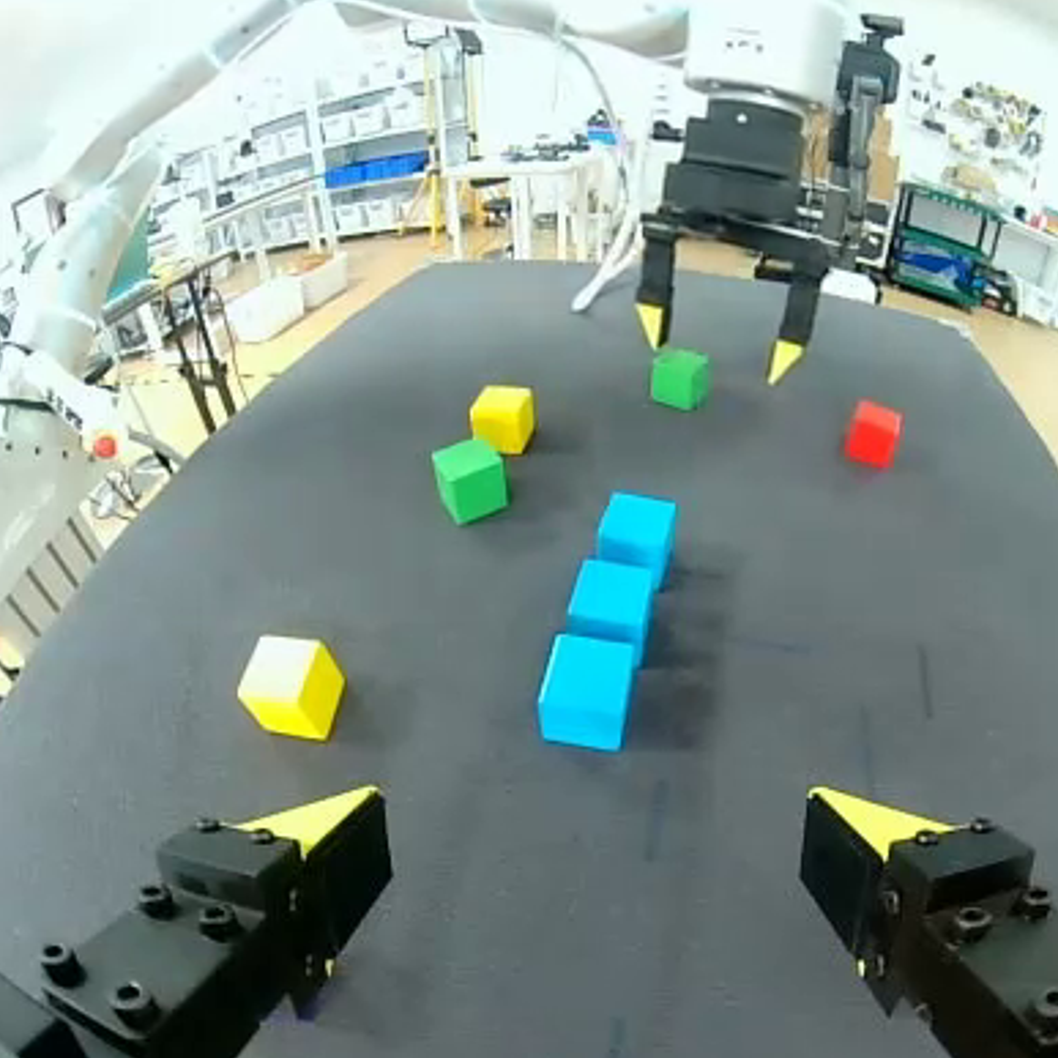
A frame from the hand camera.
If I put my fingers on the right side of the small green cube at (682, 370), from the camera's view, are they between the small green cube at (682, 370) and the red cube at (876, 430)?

Yes

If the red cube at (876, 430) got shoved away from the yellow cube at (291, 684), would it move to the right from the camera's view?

Yes

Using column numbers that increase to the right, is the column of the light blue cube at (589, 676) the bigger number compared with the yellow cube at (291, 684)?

Yes

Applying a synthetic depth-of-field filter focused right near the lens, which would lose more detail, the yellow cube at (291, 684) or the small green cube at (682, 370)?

The small green cube

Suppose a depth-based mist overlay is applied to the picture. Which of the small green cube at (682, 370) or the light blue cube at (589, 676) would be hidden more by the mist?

The small green cube

